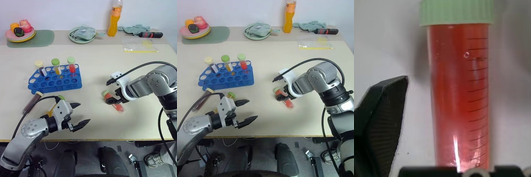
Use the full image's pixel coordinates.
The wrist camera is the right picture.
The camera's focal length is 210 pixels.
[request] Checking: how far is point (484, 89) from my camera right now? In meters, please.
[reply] 0.096 m.
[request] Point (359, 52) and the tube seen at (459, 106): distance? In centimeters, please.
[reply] 6.5 cm.
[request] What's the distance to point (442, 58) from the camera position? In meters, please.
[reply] 0.093 m.
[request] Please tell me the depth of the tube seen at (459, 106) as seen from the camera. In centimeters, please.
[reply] 9.1 cm.
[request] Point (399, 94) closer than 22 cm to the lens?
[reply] Yes.
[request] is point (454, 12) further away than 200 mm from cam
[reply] No.
